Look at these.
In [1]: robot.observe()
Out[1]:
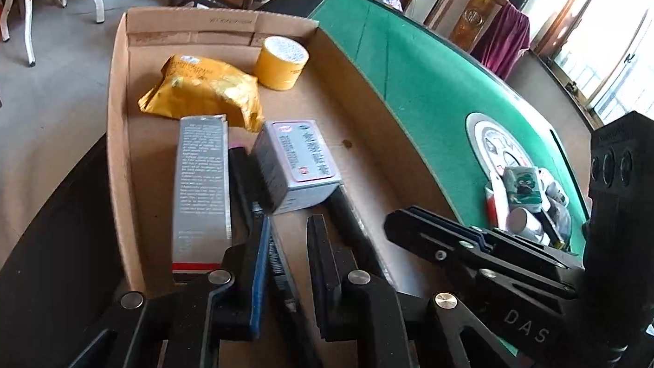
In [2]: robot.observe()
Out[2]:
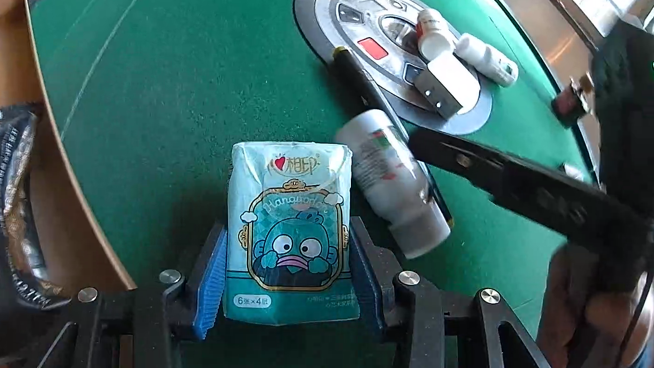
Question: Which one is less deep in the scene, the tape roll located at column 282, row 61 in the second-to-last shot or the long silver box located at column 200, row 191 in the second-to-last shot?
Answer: The long silver box

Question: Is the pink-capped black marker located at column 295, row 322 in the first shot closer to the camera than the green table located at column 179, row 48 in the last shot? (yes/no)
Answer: Yes

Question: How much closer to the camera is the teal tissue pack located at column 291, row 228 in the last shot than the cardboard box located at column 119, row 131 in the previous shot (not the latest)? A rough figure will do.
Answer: 2 inches

